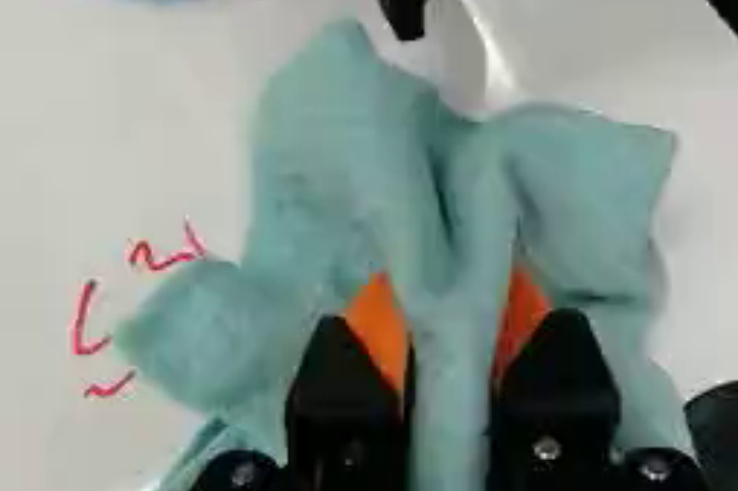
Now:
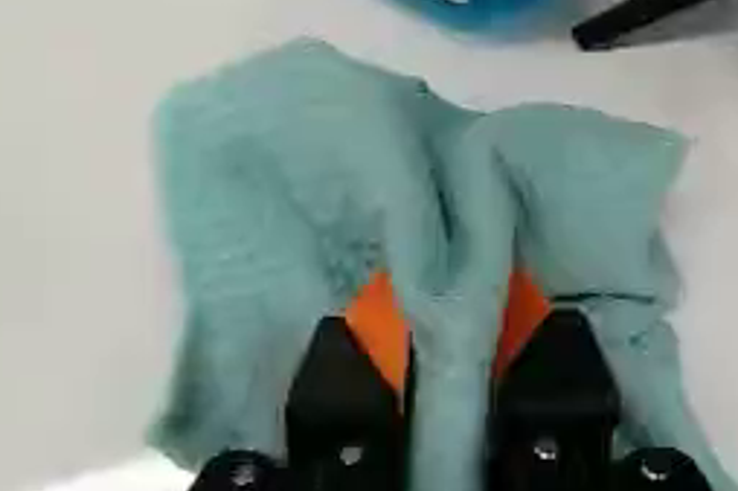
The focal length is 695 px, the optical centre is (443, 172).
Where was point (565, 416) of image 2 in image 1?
on the gripper
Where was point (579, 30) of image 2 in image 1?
out of view
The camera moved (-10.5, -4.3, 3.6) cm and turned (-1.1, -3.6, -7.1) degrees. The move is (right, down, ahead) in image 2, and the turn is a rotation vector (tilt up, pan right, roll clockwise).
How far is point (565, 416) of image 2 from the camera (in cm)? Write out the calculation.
Match in image 1: it moves with the camera, so can't triangulate
Depth by eye ≈ 12.0 cm
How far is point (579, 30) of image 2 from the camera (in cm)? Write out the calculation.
Match in image 1: out of view, so can't triangulate
Depth by eye ≈ 26.1 cm
